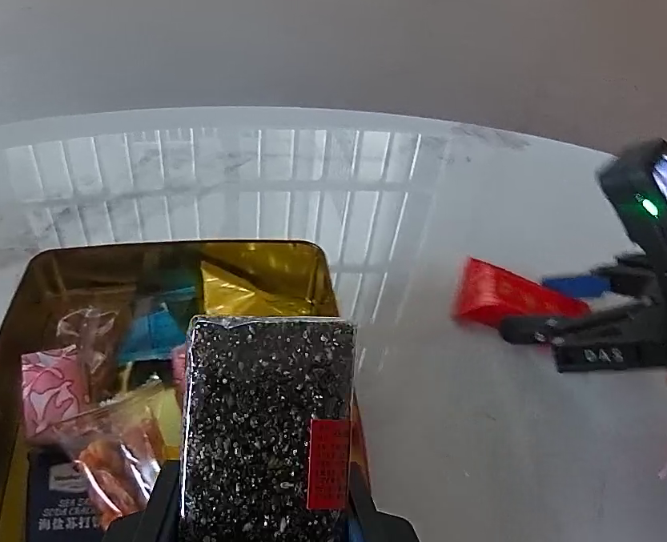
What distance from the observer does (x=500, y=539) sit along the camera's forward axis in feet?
0.71

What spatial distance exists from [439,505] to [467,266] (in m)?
0.17

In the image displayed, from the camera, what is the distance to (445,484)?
9.36 inches

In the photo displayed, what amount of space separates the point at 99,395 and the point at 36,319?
2.63 inches

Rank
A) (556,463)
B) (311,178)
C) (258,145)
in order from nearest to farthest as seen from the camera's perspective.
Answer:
(556,463) → (311,178) → (258,145)

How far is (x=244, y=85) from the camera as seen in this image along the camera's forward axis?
1.05m

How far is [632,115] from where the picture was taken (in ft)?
4.15

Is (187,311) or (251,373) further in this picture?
(187,311)

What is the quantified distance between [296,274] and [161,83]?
897 millimetres

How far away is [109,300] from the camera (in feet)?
0.89

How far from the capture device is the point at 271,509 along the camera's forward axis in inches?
3.36

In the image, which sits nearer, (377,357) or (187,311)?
(187,311)

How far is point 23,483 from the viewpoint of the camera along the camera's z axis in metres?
0.19

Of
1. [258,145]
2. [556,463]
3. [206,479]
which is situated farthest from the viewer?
[258,145]

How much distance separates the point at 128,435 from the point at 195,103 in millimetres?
1006

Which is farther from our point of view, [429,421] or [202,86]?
[202,86]

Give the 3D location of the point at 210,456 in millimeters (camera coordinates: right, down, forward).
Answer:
(-23, 35, 87)

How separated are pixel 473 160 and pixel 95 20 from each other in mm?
844

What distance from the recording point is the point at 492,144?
0.56 metres

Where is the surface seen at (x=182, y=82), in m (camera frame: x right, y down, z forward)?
(-0.320, -0.433, 1.014)

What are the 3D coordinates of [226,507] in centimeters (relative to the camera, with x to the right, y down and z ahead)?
(-2.0, 4.5, 8.4)

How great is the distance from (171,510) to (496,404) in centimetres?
24.0

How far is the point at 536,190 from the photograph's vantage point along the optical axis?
49.3 centimetres
